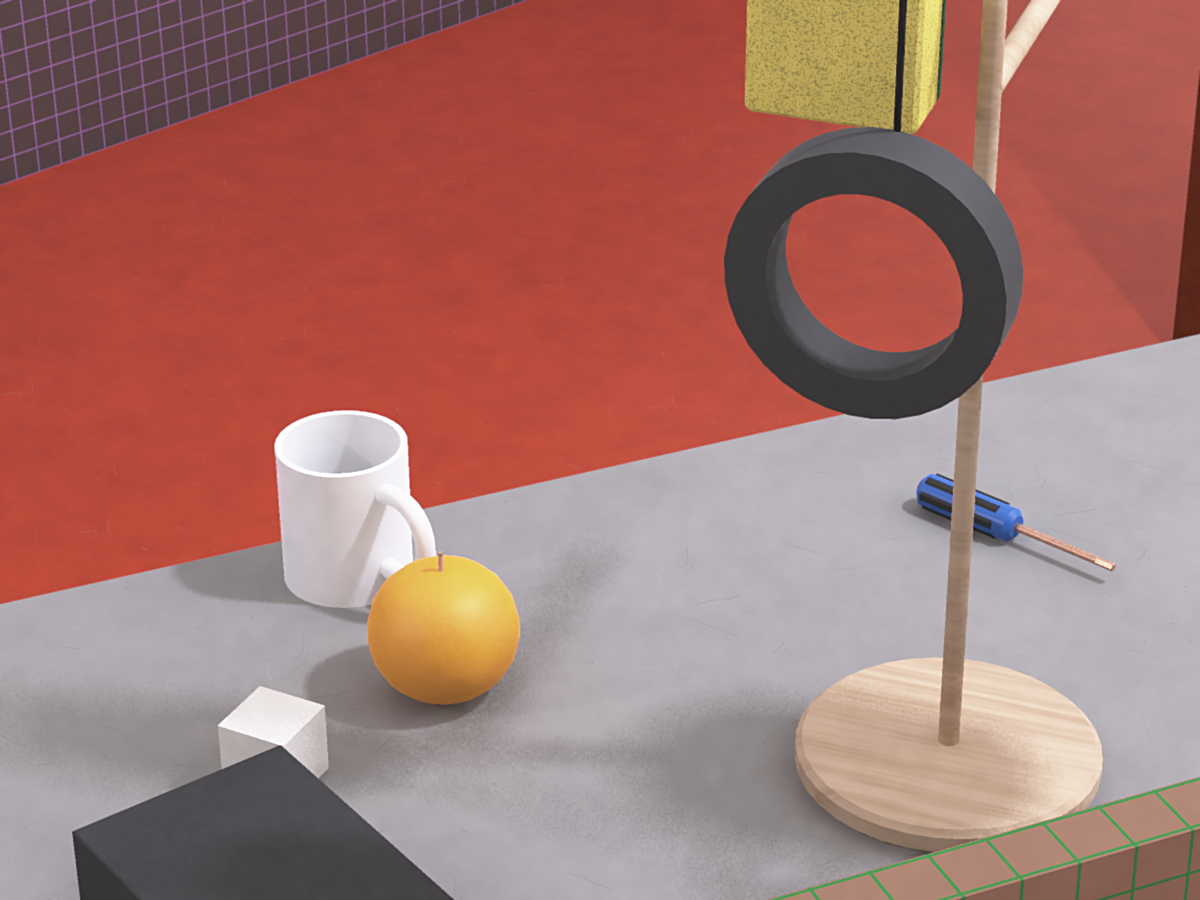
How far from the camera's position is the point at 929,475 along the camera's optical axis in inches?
63.17

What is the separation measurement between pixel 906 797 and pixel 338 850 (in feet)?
0.892

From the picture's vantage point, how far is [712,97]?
4.453 meters

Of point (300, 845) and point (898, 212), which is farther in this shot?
point (898, 212)

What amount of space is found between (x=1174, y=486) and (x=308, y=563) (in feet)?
1.558

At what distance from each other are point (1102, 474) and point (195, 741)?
1.736ft

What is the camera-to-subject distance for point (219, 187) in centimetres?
419.3

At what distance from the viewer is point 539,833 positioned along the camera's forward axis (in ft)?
4.487

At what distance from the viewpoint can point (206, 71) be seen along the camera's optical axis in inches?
172.73

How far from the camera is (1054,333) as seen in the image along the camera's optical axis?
3799mm

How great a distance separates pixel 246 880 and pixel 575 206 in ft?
9.636

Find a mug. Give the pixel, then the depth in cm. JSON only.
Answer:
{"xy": [346, 507], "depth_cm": 150.2}

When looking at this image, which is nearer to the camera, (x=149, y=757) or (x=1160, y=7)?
(x=149, y=757)

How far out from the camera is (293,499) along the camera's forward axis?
4.953ft

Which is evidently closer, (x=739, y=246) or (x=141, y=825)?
(x=739, y=246)

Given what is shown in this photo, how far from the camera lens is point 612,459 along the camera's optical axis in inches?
139.10

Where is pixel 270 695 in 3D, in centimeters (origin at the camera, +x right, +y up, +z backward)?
(-15.4, -11.5, -140.2)

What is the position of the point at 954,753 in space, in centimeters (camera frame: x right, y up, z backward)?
(16.5, -14.1, -139.5)
